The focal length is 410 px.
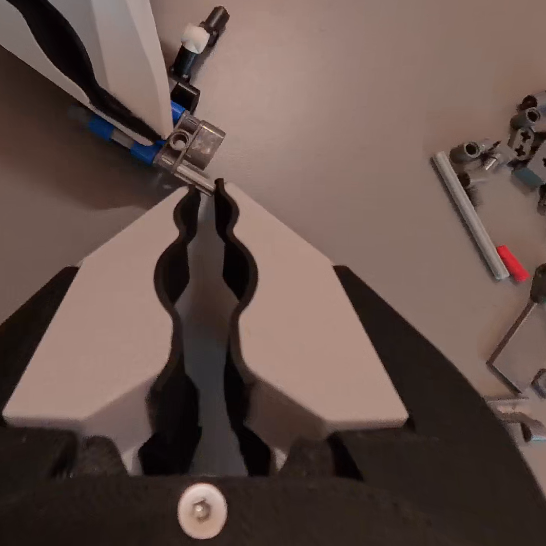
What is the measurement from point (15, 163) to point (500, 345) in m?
0.197

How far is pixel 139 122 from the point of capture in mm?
117

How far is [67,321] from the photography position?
0.076 meters

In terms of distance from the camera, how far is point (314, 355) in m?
0.078

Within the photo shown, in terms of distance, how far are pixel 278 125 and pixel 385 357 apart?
0.114 metres

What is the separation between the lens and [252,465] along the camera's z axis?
0.153 m

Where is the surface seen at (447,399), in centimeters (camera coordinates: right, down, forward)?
(2.7, 2.0, 7.5)

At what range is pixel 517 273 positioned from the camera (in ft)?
0.597

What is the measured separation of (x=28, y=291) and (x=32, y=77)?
81 mm

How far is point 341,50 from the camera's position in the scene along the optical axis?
174 millimetres

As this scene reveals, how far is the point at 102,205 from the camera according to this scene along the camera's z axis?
14.3 centimetres

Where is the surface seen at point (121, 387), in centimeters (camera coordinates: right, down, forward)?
(-2.5, 1.8, 6.7)

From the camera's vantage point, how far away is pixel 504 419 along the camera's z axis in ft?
0.576

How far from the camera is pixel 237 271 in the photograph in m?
0.105

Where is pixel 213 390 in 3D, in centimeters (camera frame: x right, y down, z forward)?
(-2.3, 4.1, 15.1)
